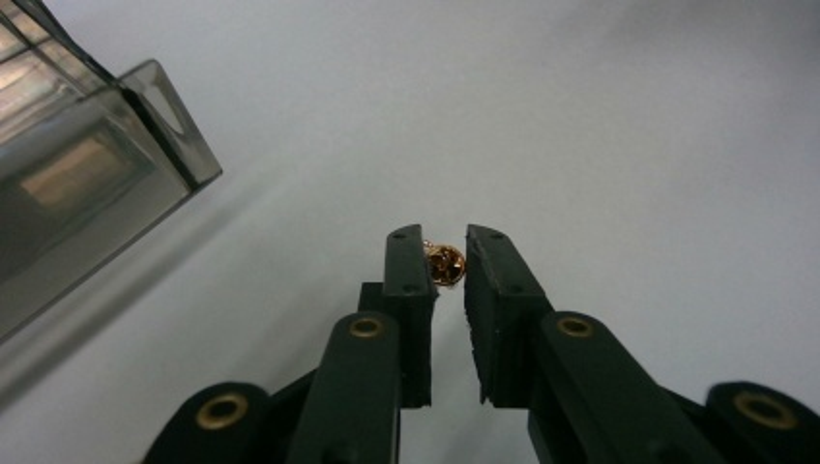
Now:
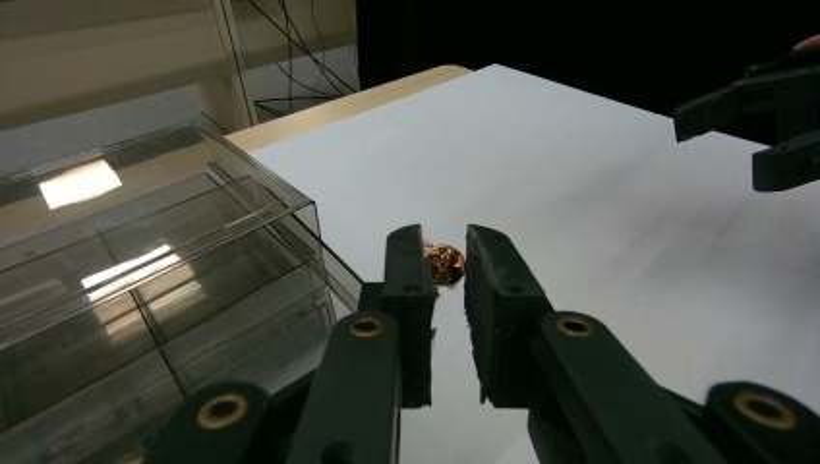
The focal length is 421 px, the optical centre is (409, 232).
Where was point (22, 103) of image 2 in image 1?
out of view
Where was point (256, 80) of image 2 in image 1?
out of view
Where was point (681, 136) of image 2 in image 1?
moved
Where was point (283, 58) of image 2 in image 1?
out of view
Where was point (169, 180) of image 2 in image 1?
out of view
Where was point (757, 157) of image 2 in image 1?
out of view
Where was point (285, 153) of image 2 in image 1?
out of view
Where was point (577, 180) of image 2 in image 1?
out of view
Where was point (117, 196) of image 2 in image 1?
out of view
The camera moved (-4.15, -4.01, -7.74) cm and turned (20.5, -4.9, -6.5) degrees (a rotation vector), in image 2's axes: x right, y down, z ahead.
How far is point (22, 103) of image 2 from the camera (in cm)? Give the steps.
Same point in image 1: out of view, so can't triangulate
Estimated depth ≈ 120.6 cm
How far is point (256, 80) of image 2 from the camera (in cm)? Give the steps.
Same point in image 1: out of view, so can't triangulate
Estimated depth ≈ 170.0 cm
